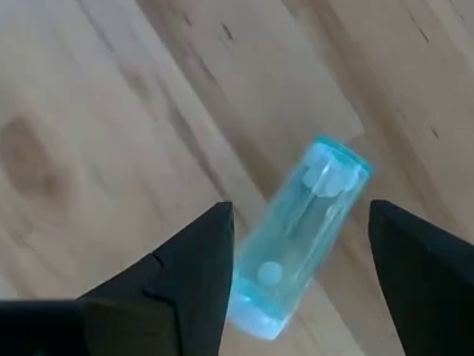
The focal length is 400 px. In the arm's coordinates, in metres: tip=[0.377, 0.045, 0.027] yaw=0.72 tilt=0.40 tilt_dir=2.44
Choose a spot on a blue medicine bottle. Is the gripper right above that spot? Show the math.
Blue medicine bottle: at (298, 243)
Where the gripper would land: (306, 208)
Gap right in the image ≈ -0.003 m
Gap up in the image ≈ -0.011 m
Image right, in the arm's axes = (cos(yaw), sin(yaw)) = (cos(0.72), sin(0.72)) = (0.752, 0.659)
Image up, in the arm's axes = (-sin(yaw), cos(yaw)) = (-0.659, 0.752)
Move = gap right * image right + gap up * image up = -0.003 * (0.752, 0.659) + (-0.011) * (-0.659, 0.752) = (0.005, -0.010) m
Goal = tip + move = (0.377, 0.045) + (0.005, -0.010) = (0.382, 0.035) m
Length of the move = sqrt(0.005^2 + (-0.010)^2) = 0.011 m
Lined up (within 0.02 m)? 0.011 < 0.02, so yes
